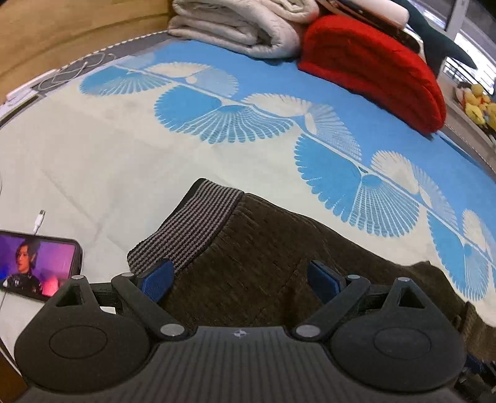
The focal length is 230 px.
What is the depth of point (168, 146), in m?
0.317
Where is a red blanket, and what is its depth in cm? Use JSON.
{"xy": [372, 64], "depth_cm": 52.5}
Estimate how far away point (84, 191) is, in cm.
24.8
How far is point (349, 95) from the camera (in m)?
0.609
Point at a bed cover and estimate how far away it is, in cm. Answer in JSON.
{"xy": [216, 117], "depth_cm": 38.1}
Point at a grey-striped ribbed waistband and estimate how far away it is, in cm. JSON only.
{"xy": [192, 229], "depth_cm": 17.0}
